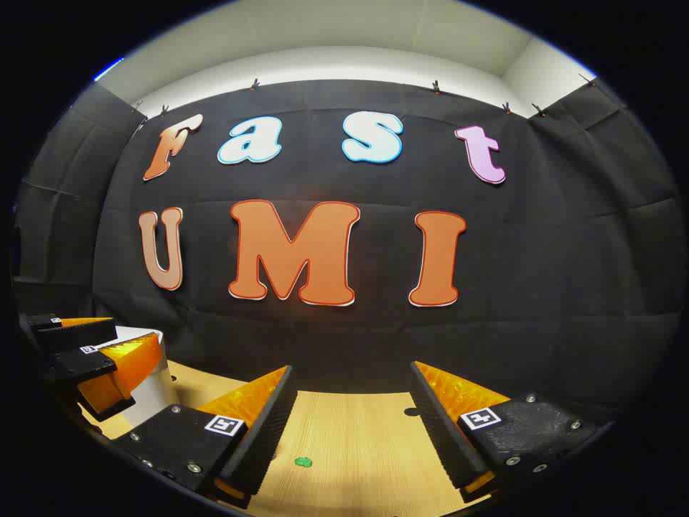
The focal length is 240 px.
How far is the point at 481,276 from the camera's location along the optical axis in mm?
618

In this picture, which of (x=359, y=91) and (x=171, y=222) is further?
(x=359, y=91)

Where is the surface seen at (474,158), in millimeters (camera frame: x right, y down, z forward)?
(447, -394, 629)

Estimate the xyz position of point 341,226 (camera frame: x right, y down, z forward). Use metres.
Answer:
(-0.006, -0.096, 0.600)

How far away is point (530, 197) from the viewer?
2.049ft

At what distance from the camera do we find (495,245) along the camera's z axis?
2.033ft

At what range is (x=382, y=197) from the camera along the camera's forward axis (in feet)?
2.01

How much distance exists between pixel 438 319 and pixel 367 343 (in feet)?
0.74

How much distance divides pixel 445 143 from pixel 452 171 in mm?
129

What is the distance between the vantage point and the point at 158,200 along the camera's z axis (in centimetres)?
59.9

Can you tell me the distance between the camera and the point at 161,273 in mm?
594

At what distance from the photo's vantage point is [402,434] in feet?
1.39

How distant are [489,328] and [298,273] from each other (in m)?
0.64

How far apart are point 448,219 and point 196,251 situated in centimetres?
76.7

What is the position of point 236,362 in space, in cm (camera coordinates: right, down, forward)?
(-36.4, 39.3, 63.8)

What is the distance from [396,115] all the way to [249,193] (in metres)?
0.57

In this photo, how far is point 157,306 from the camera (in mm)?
603

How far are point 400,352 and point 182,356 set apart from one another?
78.4 cm

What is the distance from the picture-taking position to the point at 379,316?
615 mm
